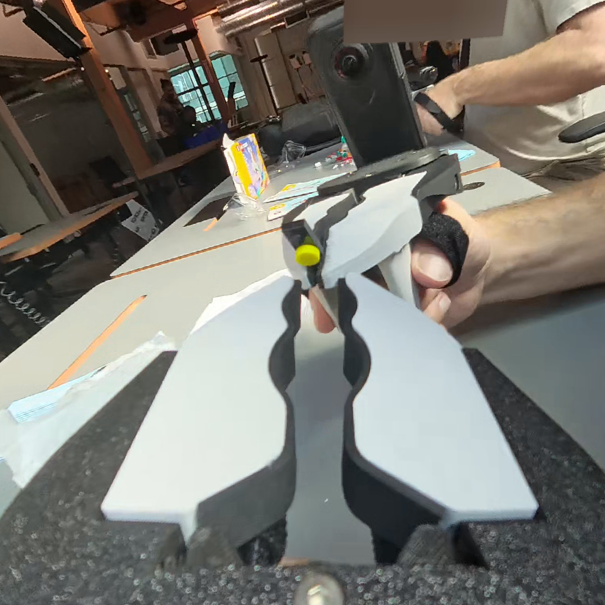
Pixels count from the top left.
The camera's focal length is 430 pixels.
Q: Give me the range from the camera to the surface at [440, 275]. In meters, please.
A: About 0.186 meters.
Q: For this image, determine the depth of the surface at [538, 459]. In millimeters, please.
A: About 68 millimeters.
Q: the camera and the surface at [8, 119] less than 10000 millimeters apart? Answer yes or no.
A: Yes.
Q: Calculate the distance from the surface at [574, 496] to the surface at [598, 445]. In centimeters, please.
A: About 17.6 centimeters.
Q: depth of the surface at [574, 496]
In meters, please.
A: About 0.062 meters.
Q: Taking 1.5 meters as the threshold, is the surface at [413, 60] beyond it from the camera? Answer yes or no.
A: No.
